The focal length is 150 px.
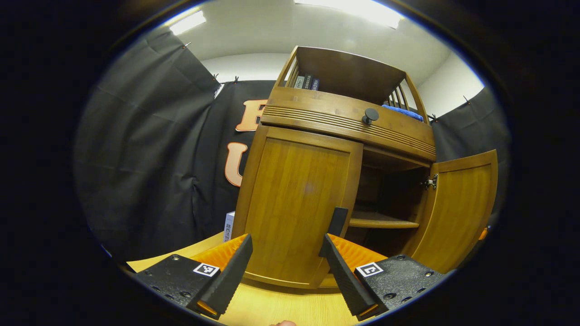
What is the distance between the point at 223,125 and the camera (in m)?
1.033

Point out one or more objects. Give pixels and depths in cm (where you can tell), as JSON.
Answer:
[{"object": "white box", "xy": [229, 226]}, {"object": "round knob", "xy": [369, 115], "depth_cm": 30.8}, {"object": "wooden shoe cabinet", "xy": [344, 113], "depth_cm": 35.5}, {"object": "blue cloth", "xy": [403, 112]}]

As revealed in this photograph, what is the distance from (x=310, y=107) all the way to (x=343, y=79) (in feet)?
1.863

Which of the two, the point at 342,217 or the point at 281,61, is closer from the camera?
the point at 342,217

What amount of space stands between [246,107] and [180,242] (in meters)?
1.239

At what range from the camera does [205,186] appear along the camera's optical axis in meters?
0.876

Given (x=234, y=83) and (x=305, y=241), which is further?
(x=234, y=83)

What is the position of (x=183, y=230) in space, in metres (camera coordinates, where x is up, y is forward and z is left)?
(-0.477, 0.656, 0.684)

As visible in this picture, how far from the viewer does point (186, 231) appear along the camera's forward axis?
677 millimetres

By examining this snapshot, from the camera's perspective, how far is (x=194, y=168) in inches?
32.81

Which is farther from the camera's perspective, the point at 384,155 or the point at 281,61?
the point at 281,61

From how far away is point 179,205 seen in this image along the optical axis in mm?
678

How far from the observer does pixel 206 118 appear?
0.916m

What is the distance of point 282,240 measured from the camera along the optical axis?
30.9 centimetres

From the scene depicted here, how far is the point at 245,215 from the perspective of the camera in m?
0.321

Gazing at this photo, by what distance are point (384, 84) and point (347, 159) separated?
0.713 meters

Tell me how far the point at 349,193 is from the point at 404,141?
9.73 inches

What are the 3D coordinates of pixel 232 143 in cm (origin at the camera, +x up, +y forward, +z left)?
(18.4, 100.8, 42.6)
